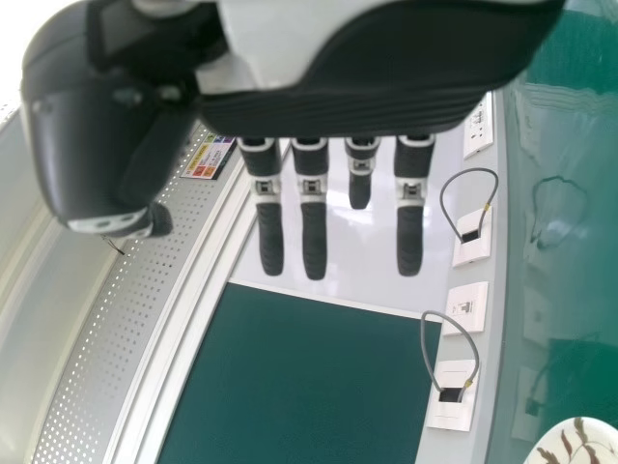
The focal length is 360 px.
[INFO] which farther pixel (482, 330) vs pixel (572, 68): Pixel (482, 330).
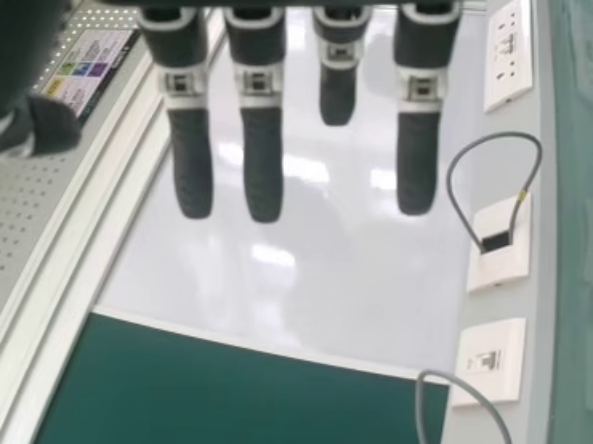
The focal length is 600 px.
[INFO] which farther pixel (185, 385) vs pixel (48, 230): Pixel (48, 230).
